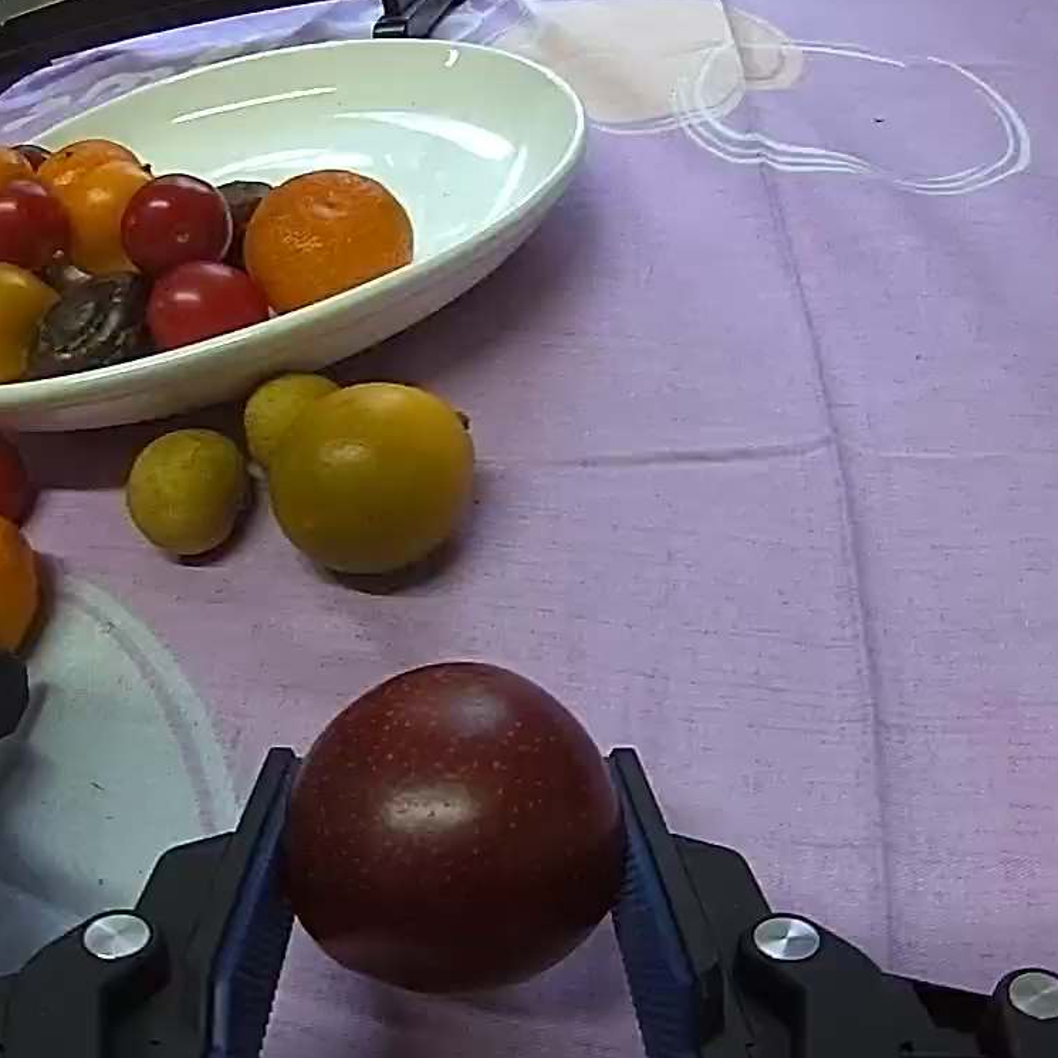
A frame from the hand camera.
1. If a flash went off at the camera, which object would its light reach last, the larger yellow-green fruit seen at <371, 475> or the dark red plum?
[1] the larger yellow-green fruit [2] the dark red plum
1
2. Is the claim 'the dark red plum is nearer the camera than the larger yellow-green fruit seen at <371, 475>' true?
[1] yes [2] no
1
